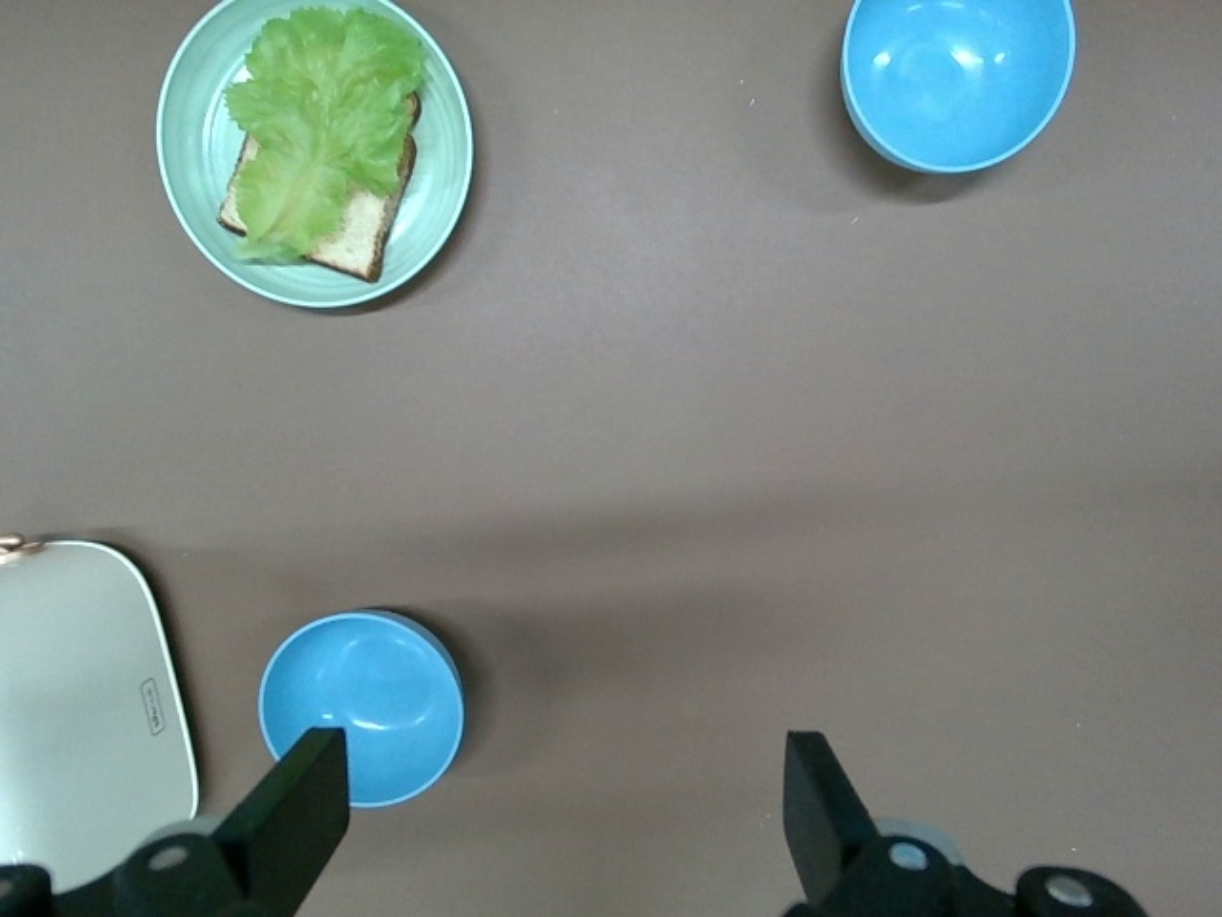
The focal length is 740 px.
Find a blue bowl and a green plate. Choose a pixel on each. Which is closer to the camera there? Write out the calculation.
Blue bowl: pixel (371, 673), depth ≈ 52.7 cm
Green plate: pixel (197, 132), depth ≈ 47.9 cm
Depths: 47.9 < 52.7
Closer: green plate
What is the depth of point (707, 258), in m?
0.496
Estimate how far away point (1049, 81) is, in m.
0.435
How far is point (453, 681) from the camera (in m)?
0.484
